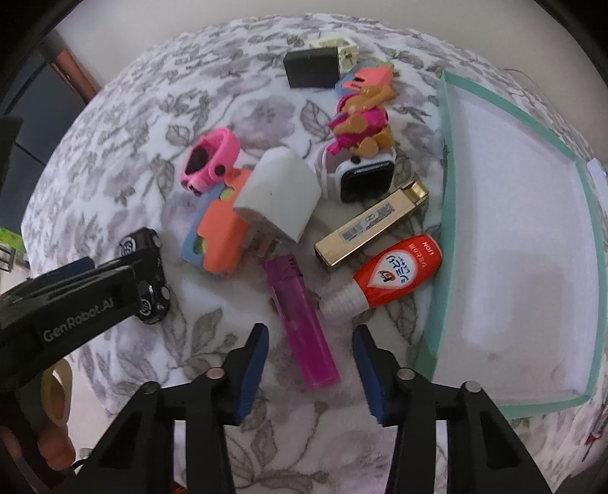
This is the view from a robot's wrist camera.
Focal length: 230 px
In this image, the depth of the tray is roughly 0.125 m.
Measured across, the purple lighter comes to 0.019 m.
Seen from the camera, the purple lighter lies at a depth of 0.127 m.
The tray at pixel (448, 212) lies at a distance from the purple lighter at pixel (300, 319) of about 0.112 m.
